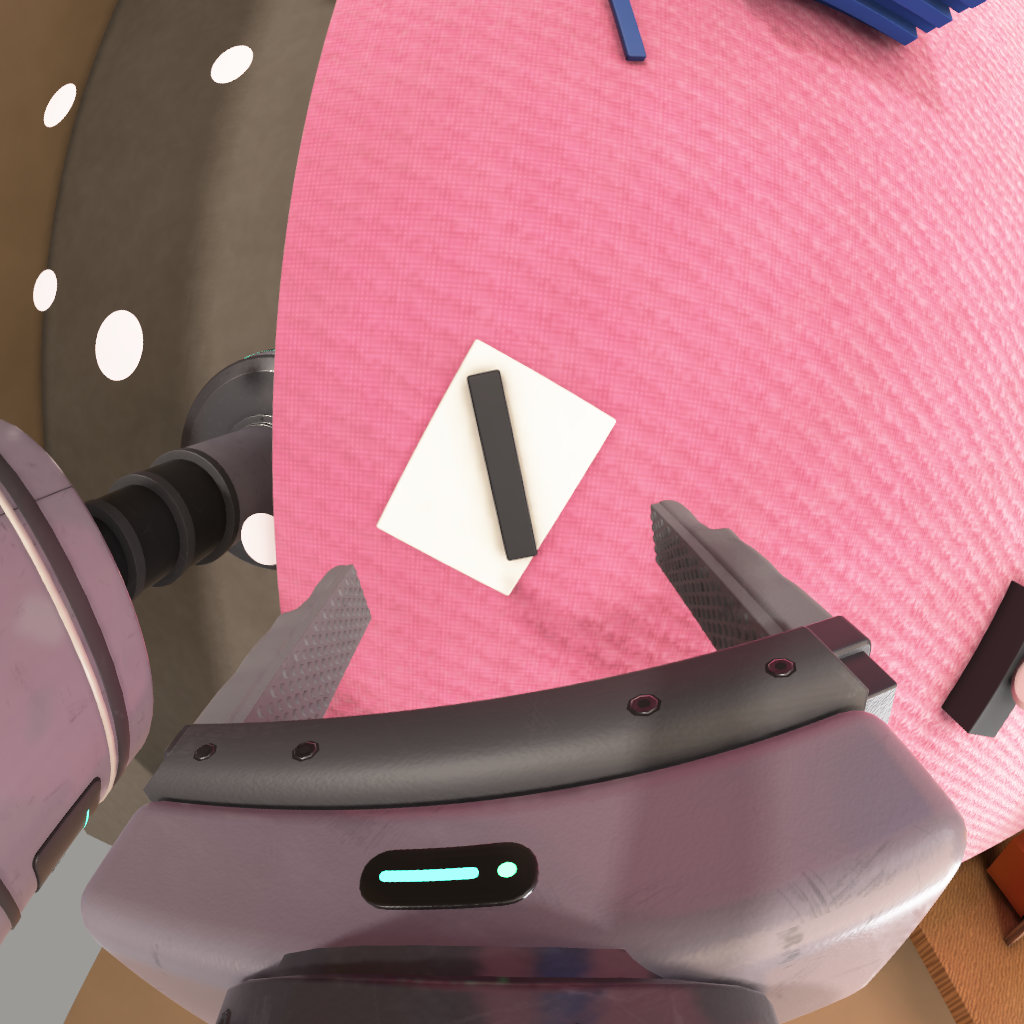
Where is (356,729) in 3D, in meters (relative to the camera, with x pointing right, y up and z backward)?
(-0.024, -0.034, -0.071)

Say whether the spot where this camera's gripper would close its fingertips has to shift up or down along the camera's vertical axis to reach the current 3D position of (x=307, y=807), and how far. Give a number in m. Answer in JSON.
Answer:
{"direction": "down", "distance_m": 0.021}

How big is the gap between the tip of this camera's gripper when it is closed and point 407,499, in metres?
0.182

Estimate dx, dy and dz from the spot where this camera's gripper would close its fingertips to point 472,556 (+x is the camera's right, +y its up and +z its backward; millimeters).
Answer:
(-26, -13, -178)

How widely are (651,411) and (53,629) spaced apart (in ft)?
1.359

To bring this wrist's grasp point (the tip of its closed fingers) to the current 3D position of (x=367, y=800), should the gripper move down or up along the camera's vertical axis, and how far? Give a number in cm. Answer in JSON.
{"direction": "down", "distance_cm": 1.8}

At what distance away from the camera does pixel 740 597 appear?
104 mm

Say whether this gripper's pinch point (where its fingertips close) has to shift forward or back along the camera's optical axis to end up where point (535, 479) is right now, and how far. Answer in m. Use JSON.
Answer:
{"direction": "forward", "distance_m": 0.163}

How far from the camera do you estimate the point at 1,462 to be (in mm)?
210

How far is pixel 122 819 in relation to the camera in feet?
5.068

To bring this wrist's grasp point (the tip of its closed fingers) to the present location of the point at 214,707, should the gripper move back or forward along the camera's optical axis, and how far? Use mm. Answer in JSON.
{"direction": "back", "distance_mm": 85}

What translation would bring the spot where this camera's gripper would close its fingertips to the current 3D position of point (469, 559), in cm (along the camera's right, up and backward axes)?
(-2.8, -1.5, -17.9)

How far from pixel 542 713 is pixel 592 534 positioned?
30.1cm

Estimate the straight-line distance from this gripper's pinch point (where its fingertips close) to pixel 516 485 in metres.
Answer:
0.157

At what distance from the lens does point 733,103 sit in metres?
0.270

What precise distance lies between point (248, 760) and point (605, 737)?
5.4 centimetres

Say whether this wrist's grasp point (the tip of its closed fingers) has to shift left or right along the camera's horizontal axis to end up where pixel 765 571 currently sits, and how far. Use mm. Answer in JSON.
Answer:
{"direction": "right", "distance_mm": 63}

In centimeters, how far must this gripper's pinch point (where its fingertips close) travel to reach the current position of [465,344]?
19.4

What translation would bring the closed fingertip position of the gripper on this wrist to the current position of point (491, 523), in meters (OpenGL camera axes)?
(-0.012, 0.011, -0.171)

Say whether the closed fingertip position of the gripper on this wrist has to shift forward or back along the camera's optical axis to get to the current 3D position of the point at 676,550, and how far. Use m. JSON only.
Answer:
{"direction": "back", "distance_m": 0.036}
